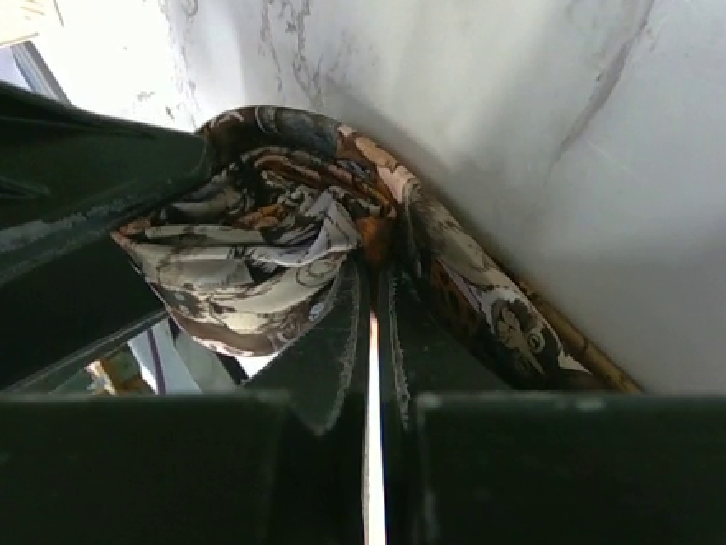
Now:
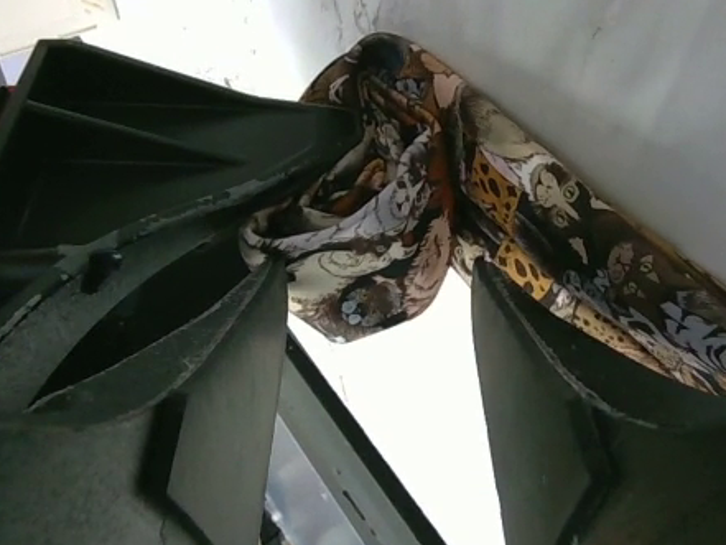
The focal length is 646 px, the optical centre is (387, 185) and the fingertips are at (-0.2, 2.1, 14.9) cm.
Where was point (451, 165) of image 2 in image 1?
[395, 259]
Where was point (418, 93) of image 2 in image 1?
[367, 175]
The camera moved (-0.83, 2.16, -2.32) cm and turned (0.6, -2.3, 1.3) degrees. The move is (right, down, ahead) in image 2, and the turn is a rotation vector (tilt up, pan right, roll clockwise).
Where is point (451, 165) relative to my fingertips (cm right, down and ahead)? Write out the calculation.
In image 1: (395, 259)
Lens distortion: small
With the camera's turn undone = (395, 259) rotated by (-0.6, 2.3, -1.3) degrees = (423, 265)
Parallax in y = 265 − 165 = 100 px
Pixels from centre = 265 − 185 = 80 px
Depth = (focal length × move down − pixels from centre × move ahead) / parallax = (646 × 2.16 − 80 × (-2.32)) / 100 = (1395.36 − (-185.6)) / 100 = 1580.96 / 100 = 15.8 cm
Right of the camera = (x − centre x) × depth / focal length = (451 − 387) × 15.8 / 646 = 1.6 cm
Down from the camera = (y − centre y) × depth / focal length = (165 − 185) × 15.8 / 646 = -0.5 cm
From the fingertips = (right, down, depth) − fingertips = (1.6, -0.5, 15.8) − (-0.2, 2.1, 14.9) = (1.8, -2.6, 0.9) cm
Is that point where the fingertips would close? no
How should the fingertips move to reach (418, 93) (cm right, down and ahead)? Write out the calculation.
In image 1: (367, 175)
Lens distortion: small
With the camera's turn undone = (367, 175) rotated by (-0.6, 2.3, -1.3) degrees = (393, 182)
Parallax in y = 182 − 93 = 89 px
Pixels from centre = 182 − 185 = -3 px
Depth = (focal length × move down − pixels from centre × move ahead) / parallax = (646 × 2.16 − (-3) × (-2.32)) / 89 = (1395.36 − 6.96) / 89 = 1388.4 / 89 = 15.6 cm
Right of the camera = (x − centre x) × depth / focal length = (418 − 387) × 15.6 / 646 = 0.7 cm
Down from the camera = (y − centre y) × depth / focal length = (93 − 185) × 15.6 / 646 = -2.2 cm
From the fingertips = (right, down, depth) − fingertips = (0.7, -2.2, 15.6) − (-0.2, 2.1, 14.9) = (0.9, -4.3, 0.7) cm
Is that point where the fingertips would close? no
